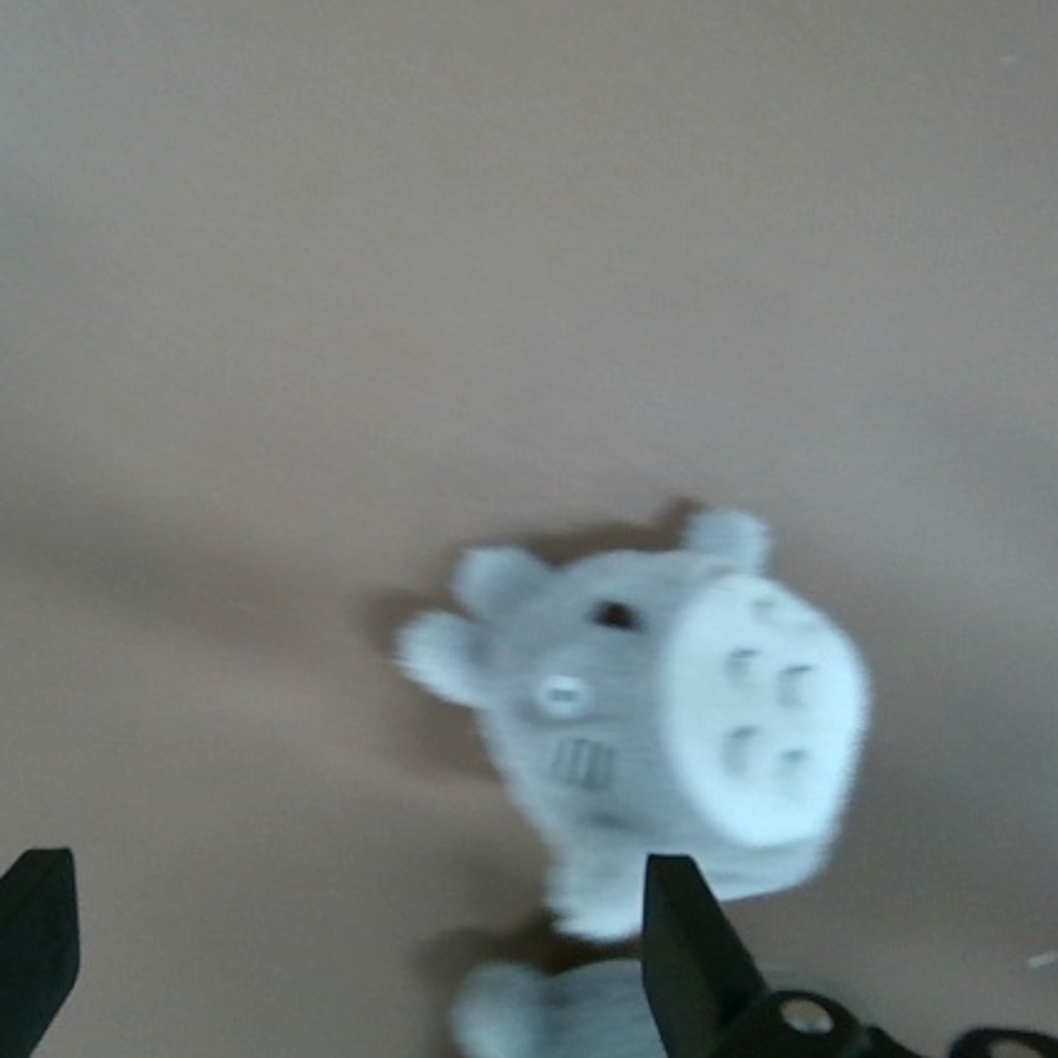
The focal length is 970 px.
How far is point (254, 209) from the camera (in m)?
0.24
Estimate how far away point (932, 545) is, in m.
0.28
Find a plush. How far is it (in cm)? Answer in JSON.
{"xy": [669, 706], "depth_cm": 20.0}
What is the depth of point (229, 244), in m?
0.24
